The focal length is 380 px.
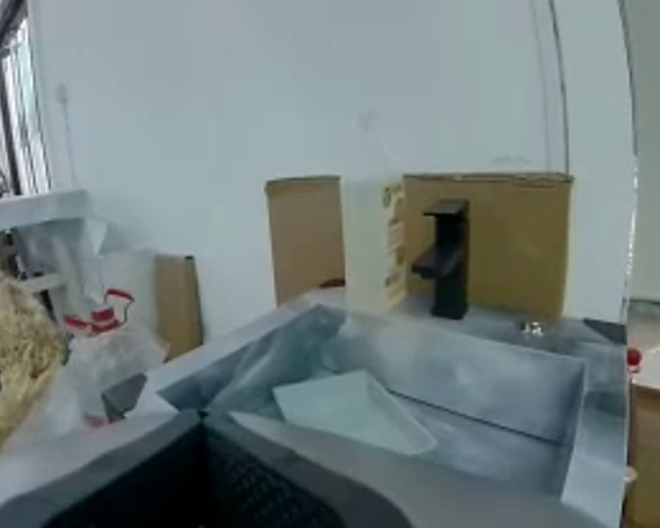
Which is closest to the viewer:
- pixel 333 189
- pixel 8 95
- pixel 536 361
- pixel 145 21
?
pixel 536 361

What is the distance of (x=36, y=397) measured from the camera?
0.355ft

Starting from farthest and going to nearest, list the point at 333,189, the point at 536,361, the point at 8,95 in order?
the point at 8,95 > the point at 333,189 > the point at 536,361

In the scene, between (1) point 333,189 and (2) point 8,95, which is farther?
(2) point 8,95

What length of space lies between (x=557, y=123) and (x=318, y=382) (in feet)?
1.759

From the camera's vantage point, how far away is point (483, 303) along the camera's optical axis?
656 millimetres

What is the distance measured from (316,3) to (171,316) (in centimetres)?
104.1

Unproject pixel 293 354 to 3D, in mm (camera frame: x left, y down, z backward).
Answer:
(57, 150, -638)

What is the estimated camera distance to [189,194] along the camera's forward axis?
108.0 centimetres

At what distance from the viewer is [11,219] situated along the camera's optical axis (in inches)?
36.34

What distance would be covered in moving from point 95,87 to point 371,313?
55.77 inches

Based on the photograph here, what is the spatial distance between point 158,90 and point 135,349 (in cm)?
79.3

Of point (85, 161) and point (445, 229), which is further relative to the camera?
point (85, 161)

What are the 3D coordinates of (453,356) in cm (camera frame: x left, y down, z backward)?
(-17.9, 13.2, -56.7)

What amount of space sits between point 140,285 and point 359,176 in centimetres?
95.6

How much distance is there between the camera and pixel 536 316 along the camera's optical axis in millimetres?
601

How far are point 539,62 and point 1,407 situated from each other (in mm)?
721

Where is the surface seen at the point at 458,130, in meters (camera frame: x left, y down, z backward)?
(-0.224, -0.219, -0.646)

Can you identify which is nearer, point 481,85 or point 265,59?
point 481,85

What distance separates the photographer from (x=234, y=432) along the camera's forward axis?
0.312 feet

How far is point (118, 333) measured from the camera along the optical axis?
877 millimetres

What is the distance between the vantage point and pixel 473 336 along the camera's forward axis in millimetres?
547

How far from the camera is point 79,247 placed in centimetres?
115.5
